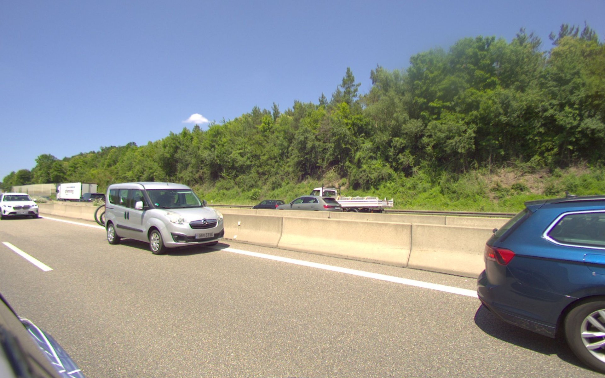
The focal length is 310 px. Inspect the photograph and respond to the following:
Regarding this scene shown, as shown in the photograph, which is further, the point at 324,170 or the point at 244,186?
the point at 244,186

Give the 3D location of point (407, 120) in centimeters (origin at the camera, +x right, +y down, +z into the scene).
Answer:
(1272, -759, 3649)

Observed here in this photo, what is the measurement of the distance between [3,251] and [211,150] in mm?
54462

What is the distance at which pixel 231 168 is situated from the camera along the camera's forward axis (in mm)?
56579

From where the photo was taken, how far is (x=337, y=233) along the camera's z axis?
7.24 meters

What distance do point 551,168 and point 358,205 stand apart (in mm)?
23444

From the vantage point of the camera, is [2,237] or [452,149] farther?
[452,149]

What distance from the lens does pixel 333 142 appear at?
42501 millimetres

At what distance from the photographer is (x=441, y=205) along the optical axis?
28841mm

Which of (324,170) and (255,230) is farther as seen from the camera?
(324,170)

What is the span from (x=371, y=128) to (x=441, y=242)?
37443 mm

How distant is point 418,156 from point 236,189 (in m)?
29.3

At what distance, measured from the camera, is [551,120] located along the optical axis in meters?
28.3

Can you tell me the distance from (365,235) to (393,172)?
31.4m

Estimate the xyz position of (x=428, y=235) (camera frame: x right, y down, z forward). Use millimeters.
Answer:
(2464, 882, 5947)

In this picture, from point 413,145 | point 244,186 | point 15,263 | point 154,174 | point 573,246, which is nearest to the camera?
point 573,246

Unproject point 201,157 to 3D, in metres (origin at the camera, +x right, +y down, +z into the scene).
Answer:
(-19.81, -6.20, 64.51)

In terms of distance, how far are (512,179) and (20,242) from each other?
35.0 metres

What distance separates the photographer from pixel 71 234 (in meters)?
12.5

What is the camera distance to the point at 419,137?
38.6 meters

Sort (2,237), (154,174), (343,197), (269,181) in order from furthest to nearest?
(154,174) > (269,181) > (343,197) > (2,237)

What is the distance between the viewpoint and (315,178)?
1787 inches

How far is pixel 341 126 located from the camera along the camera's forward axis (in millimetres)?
41213
